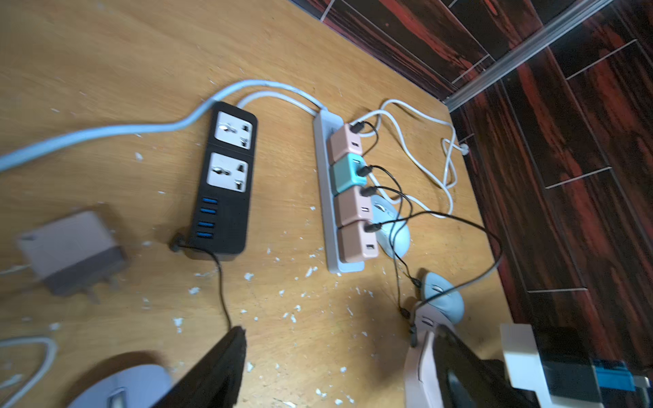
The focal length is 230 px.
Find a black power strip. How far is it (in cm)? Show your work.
Position in the image: (227, 184)
Edges: (206, 250), (249, 112)
Apparent size = sqrt((249 - 206)^2 + (250 - 112)^2) = 145 px
True size: about 15.5 cm
Distance from the camera = focal length * true size / apparent size = 230 * 15.5 / 145 = 24.6 cm
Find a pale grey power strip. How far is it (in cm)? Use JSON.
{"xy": [325, 211], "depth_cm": 31.5}
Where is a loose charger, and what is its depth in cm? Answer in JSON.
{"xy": [70, 250], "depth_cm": 16.0}
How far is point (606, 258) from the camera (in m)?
0.49
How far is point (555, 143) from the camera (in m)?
0.57
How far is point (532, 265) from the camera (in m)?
0.58
